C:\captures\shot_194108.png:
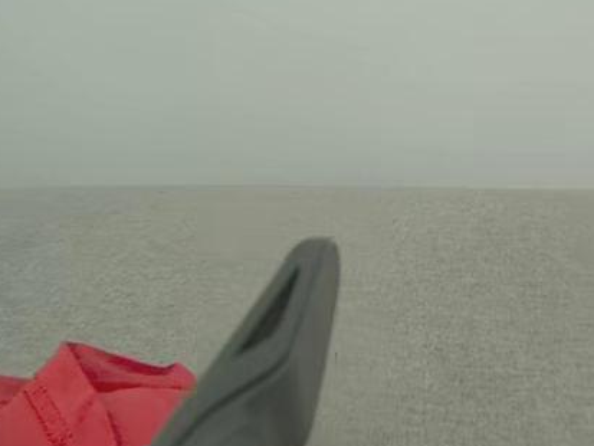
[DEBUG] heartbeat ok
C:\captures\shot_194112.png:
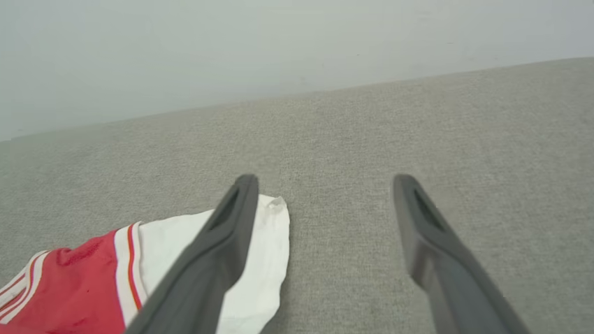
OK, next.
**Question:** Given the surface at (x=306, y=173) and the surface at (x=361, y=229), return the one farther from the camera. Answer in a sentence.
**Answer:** That's the surface at (x=306, y=173).

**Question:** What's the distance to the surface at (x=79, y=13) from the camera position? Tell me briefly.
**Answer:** About 574 mm from the camera.

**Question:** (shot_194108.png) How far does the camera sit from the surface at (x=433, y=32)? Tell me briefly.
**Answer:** Estimated at 582 mm.

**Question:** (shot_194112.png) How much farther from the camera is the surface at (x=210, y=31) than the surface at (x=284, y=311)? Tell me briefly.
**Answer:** Close to 358 mm.

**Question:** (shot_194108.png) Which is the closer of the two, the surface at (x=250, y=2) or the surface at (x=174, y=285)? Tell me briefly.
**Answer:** The surface at (x=174, y=285), by the look of it.

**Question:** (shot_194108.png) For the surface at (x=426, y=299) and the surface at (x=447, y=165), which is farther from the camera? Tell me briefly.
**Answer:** The surface at (x=447, y=165).

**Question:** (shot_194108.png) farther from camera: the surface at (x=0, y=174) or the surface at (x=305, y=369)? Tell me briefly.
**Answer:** The surface at (x=0, y=174).

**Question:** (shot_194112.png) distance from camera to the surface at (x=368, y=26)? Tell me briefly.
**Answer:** Depth: 521 mm.

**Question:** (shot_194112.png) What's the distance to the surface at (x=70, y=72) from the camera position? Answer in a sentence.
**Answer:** I'd estimate 648 mm.

